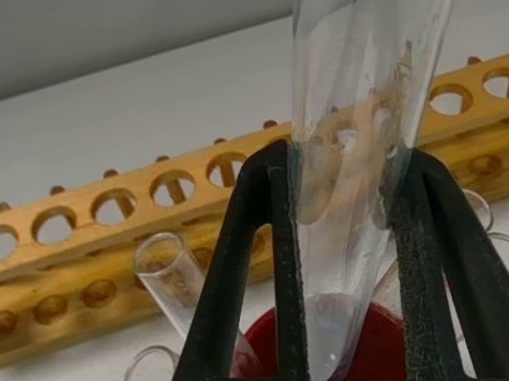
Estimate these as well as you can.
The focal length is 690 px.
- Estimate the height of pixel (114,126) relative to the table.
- 0.0 cm
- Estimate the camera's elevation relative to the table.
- 35.6 cm
